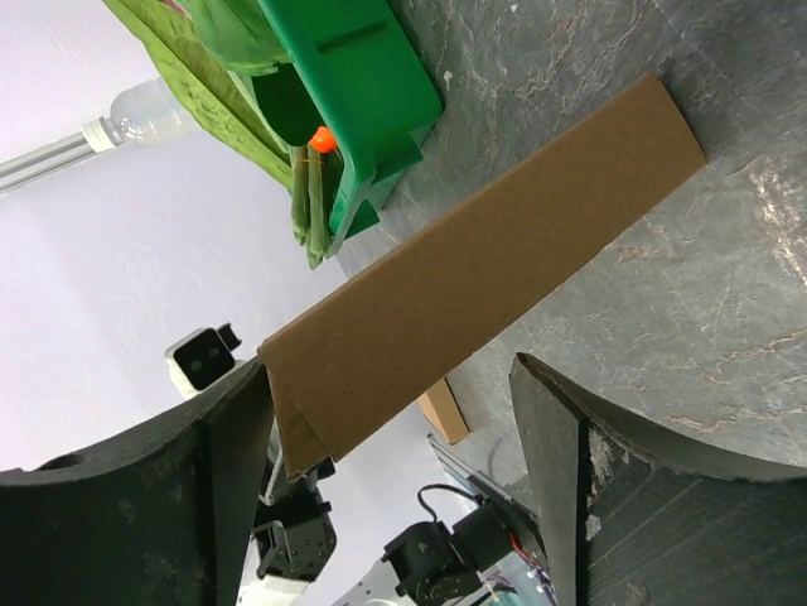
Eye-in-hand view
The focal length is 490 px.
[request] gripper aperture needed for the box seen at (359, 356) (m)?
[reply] Just about 0.032m.
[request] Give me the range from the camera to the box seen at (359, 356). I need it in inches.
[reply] 4.7in, roughly.
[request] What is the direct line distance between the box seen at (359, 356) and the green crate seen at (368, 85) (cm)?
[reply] My estimate is 16.4cm.
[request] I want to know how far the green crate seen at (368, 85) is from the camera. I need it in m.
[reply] Depth: 0.234m.
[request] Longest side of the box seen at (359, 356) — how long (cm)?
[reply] 13.5cm.
